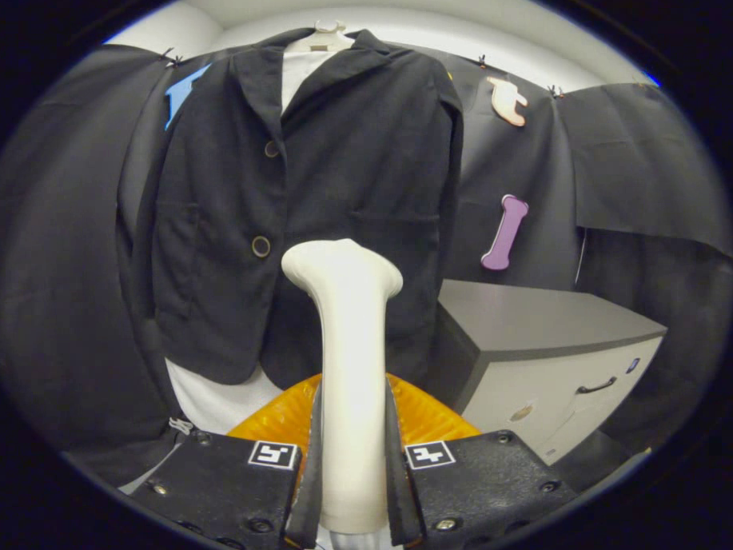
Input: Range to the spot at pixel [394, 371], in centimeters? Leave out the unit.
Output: 28.6
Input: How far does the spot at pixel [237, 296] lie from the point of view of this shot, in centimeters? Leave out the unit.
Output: 25.8
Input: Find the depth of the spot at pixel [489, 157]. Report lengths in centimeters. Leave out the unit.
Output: 74.1
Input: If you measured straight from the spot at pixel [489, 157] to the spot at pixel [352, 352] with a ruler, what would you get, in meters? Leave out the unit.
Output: 0.922
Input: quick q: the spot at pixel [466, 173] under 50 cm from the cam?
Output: no
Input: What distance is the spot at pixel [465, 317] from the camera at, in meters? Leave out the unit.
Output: 0.293
